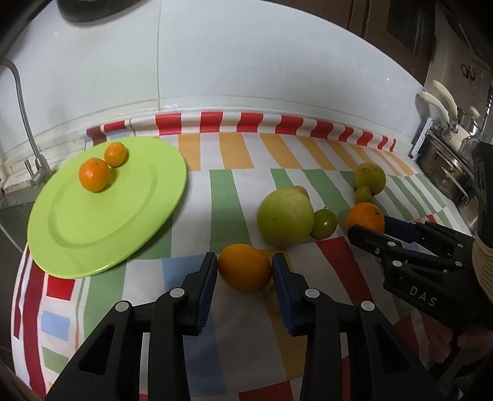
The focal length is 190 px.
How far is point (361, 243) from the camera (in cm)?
13.8
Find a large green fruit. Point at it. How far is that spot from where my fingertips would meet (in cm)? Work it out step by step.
Where the fingertips would meet: pixel (243, 259), depth ≈ 13.1 cm
Large green fruit: pixel (285, 215), depth ≈ 14.1 cm
Ahead = object depth - fingertip depth = 14.1 - 13.1 = 1.0 cm
Right of the fingertips ≈ 3.1 cm
Down from the fingertips ≈ -3.1 cm
Straight-line distance = sqrt(ahead^2 + right^2 + down^2) = sqrt(1.0^2 + 3.1^2 + (-3.1)^2) = 4.5 cm
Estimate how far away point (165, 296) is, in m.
0.072
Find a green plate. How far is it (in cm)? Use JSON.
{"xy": [91, 247], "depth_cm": 12.6}
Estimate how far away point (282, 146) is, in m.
0.293
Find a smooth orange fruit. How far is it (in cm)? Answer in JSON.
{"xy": [245, 269], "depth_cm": 10.9}
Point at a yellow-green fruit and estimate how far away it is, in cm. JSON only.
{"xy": [368, 174], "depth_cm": 20.7}
